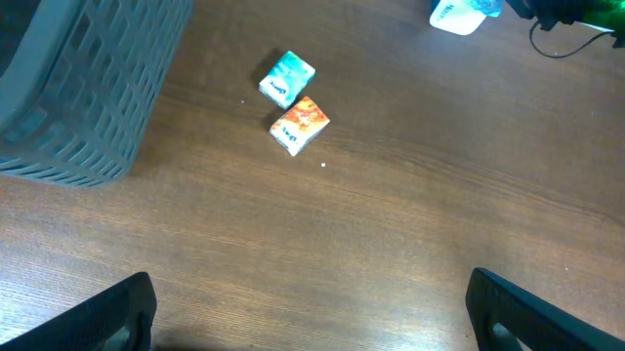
need to line up on the basket near (x=90, y=55), how much each way left by 0.174 m and up by 0.049 m
How far in front of the end effector tip, along its axis, is the basket near (x=90, y=55)? approximately 0.191 m
